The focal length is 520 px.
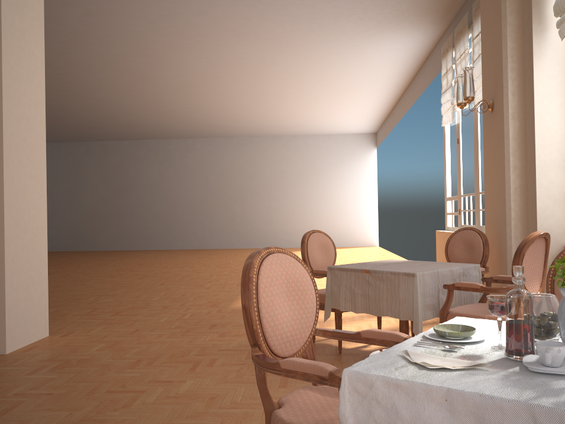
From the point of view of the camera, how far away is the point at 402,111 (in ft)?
41.9

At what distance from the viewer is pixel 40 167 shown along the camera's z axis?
4730mm

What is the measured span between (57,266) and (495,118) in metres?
11.1

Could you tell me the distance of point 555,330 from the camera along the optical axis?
1.32 m

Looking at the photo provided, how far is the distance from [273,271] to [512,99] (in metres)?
3.18

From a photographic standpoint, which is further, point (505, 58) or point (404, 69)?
point (404, 69)

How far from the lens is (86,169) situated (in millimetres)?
19220

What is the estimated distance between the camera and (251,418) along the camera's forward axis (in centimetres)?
271

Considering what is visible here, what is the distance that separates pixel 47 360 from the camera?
3.95 m

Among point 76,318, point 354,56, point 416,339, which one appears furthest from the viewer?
point 354,56

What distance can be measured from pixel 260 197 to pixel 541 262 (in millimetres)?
15763

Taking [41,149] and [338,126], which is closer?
[41,149]

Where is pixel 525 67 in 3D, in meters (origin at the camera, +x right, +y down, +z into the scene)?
(1.90, -1.13, 4.11)

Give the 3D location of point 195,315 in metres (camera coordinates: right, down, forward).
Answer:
(-0.95, 1.12, 5.71)

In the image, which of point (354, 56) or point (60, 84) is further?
point (60, 84)

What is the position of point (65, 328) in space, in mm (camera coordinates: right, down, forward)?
(-2114, 1138, 5109)

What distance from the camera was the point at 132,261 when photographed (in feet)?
44.8

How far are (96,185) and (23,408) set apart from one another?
1725 cm

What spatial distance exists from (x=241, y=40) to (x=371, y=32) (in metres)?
2.14

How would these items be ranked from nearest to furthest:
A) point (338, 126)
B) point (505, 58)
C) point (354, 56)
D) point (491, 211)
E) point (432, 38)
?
point (505, 58)
point (491, 211)
point (432, 38)
point (354, 56)
point (338, 126)

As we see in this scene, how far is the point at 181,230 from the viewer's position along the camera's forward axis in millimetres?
18941

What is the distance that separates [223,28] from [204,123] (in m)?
8.07

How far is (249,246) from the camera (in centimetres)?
1877
